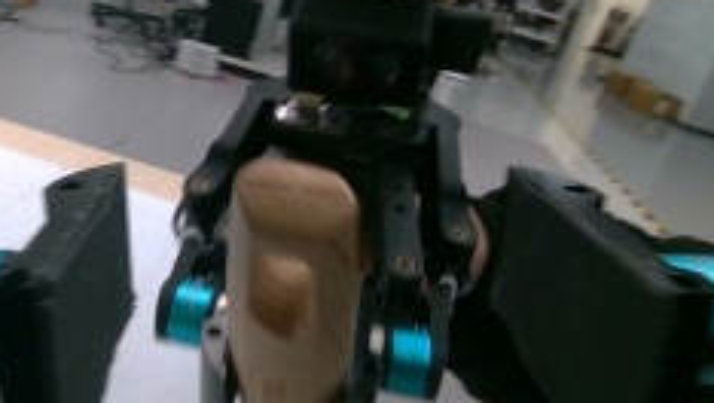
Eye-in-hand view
**Question:** What's the distance to pixel (373, 361) from the camera position? [mm]
**Answer:** 155 mm

**Question:** Is pixel (102, 135) located more distant from the camera compared to pixel (633, 13)?
**Answer:** No

**Question:** Is the camera closer to pixel (257, 111) than to pixel (1, 303)?
**Answer:** No

**Question:** how far apart pixel (373, 361) and pixel (257, 111)
[mm]
**Answer:** 97 mm

